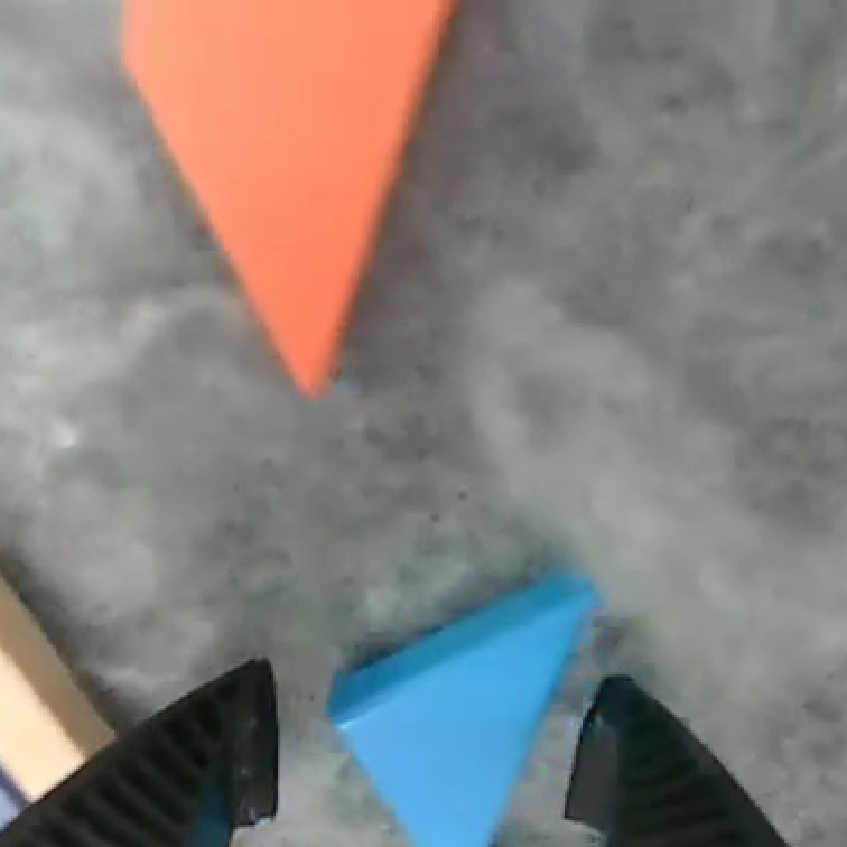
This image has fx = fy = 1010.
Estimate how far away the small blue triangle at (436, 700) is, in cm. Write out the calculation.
Real span ≈ 2.2 cm
Edge pixels: (362, 668), (531, 741)
Apparent span = sqrt((531 - 362)^2 + (741 - 668)^2) = 184 px
Depth = focal length * real span / apparent span = 1010 * 2.2 / 184 = 12.1 cm
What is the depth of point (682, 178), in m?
0.099
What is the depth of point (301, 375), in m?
0.099
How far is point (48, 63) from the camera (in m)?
0.096
